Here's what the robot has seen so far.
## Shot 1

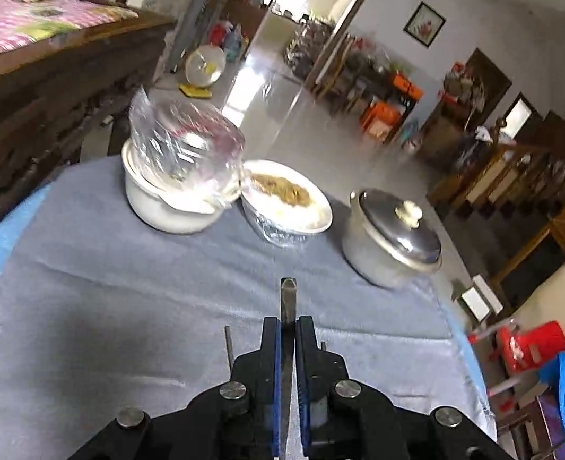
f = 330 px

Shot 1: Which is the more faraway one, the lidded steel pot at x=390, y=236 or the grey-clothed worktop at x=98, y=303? The lidded steel pot is further.
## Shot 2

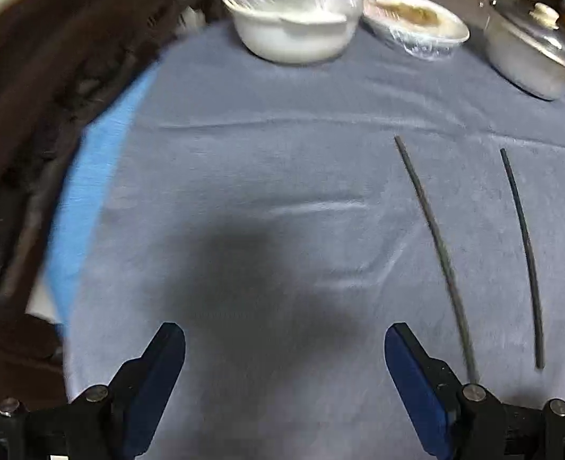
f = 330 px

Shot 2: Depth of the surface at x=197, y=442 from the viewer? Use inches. 7.2 in.
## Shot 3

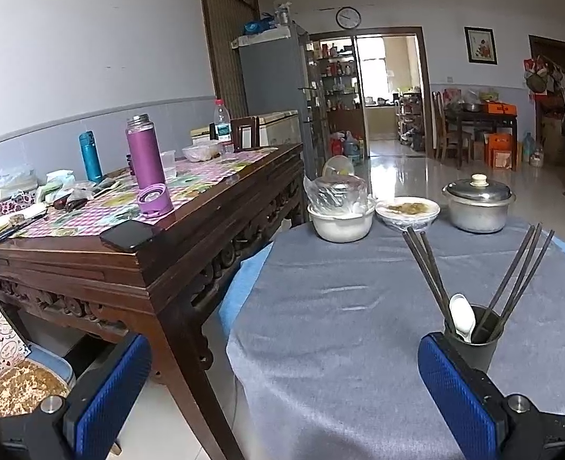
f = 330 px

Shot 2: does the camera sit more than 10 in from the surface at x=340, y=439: no
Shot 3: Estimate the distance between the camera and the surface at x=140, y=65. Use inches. Around 68.8 in.
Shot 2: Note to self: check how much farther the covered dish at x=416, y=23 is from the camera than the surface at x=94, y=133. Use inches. Around 4.4 in, I think.
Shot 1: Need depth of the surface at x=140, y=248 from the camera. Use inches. That's 15.9 in.
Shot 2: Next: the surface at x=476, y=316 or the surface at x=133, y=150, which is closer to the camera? That's the surface at x=476, y=316.
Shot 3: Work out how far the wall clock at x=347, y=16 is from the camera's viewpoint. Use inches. I'd say 162.2 in.
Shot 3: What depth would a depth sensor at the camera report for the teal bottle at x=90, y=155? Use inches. The camera is 43.8 in from the teal bottle at x=90, y=155.
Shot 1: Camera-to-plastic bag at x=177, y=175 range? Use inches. That's 15.0 in.
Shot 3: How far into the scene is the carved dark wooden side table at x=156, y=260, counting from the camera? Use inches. Roughly 19.4 in from the viewpoint.
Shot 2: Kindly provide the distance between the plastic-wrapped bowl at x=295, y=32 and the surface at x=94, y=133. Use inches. About 10.0 in.
